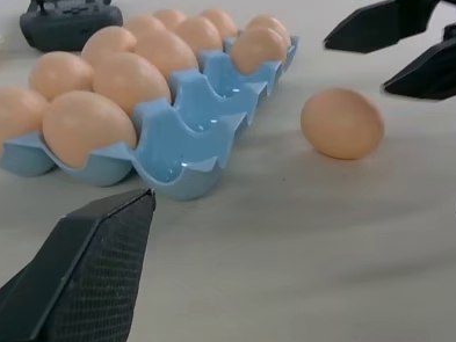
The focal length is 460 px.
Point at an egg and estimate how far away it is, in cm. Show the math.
Position in the image: (342, 126)
Edge pixels: (301, 124), (383, 124)
Apparent size = 383 - 301 = 82 px
True size: about 4.7 cm
Depth = focal length * true size / apparent size = 460 * 4.7 / 82 = 26.4 cm
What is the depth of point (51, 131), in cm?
22.2
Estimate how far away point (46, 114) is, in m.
0.226
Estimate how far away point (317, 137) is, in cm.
26.6
